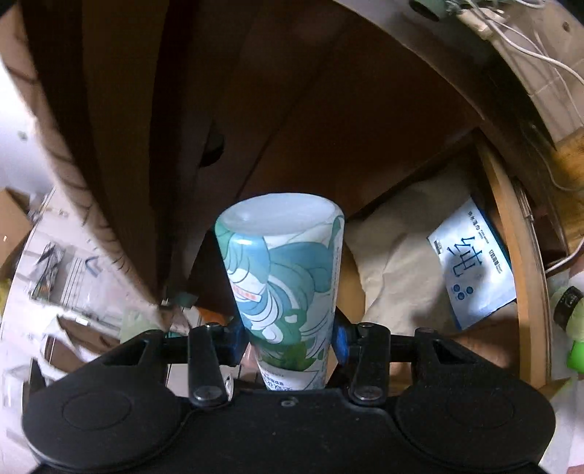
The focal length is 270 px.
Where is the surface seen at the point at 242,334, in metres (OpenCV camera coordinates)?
(-0.019, 0.032, 0.113)

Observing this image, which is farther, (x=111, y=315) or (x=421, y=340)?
(x=111, y=315)

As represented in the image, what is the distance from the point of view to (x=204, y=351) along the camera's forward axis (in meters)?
0.08

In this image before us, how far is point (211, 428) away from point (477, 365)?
0.07 meters

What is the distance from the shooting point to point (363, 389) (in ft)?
0.20

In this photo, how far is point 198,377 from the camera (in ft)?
0.21

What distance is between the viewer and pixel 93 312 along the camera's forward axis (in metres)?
1.23

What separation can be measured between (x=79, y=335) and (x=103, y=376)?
62.25 inches

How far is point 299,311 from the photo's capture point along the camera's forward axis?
0.322 ft

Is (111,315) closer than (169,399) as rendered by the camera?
No

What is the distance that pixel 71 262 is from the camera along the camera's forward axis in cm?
128.6

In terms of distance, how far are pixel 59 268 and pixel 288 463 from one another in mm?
1811

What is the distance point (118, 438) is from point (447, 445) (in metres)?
0.07

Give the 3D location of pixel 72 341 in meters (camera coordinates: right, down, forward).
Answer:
(-1.162, 0.451, 1.110)

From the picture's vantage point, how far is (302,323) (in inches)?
4.00

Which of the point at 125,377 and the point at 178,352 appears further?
the point at 178,352

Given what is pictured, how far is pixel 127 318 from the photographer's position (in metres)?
1.25
